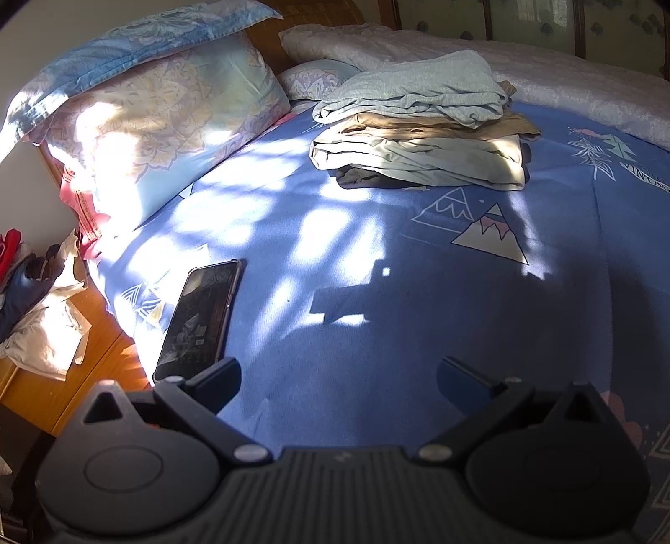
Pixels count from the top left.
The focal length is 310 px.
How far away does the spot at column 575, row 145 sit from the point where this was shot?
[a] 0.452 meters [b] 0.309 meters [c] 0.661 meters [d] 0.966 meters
[a]
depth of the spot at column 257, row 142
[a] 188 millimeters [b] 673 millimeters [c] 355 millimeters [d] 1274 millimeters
[b]
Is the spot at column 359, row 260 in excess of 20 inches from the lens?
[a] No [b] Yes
[a]
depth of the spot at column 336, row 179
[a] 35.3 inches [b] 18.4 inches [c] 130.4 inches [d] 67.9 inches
[b]
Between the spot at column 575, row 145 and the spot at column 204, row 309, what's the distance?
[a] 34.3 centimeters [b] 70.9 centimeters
[b]
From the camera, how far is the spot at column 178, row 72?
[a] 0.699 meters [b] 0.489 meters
[b]
